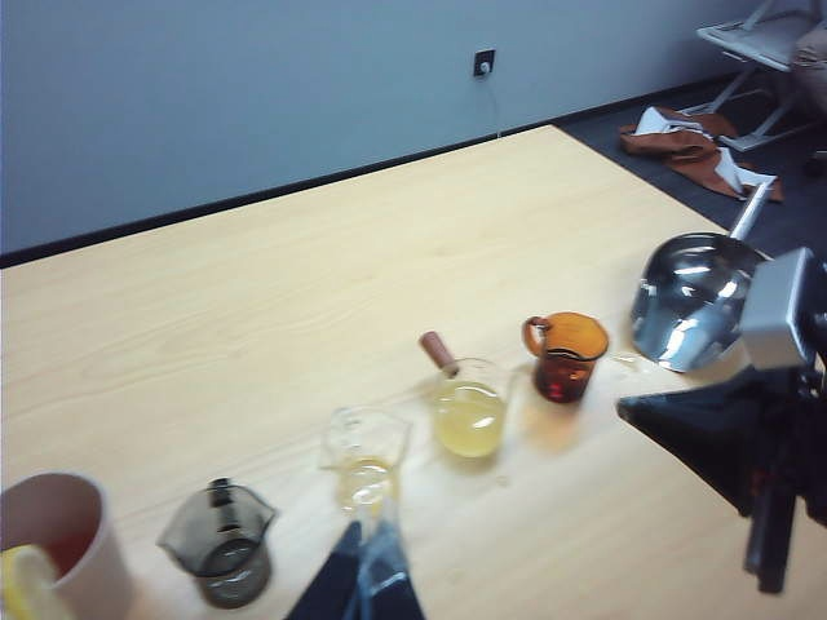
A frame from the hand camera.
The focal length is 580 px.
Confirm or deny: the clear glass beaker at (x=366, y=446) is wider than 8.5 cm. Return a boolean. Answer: false
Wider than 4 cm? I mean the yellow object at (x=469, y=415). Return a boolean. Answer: true
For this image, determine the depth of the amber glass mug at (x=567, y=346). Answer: 50.7 cm
